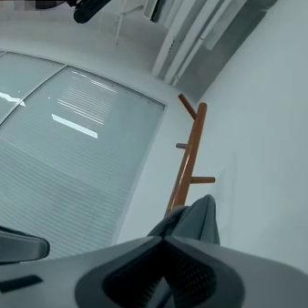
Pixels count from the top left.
Please report the distance between the lens and the point at (159, 161). Reply in plain English.
The point at (159, 161) lies at roughly 1.058 meters from the camera.
Now find how far the point at (285, 191) is from the point at (184, 134). Reply in plain English.
A straight line from the point at (184, 134) to the point at (285, 191) would be 1.055 meters long.
How much extra depth does the point at (177, 162) have over the point at (285, 191)? Reply in plain English.
How much farther the point at (177, 162) is than the point at (285, 191) from the camera: 0.832 meters.
How far away does the point at (225, 179) sit from the point where this was shot? Reply in plain English.
Measured from the camera, the point at (225, 179) is 0.537 meters away.
What distance is the point at (257, 202) from the camera at? Reply in plain English.
The camera is separated from the point at (257, 202) by 0.330 meters.
How far does the point at (184, 134) lie from the point of view of this shot? Reply in plain English.
The range from the camera to the point at (184, 134) is 1.275 meters.
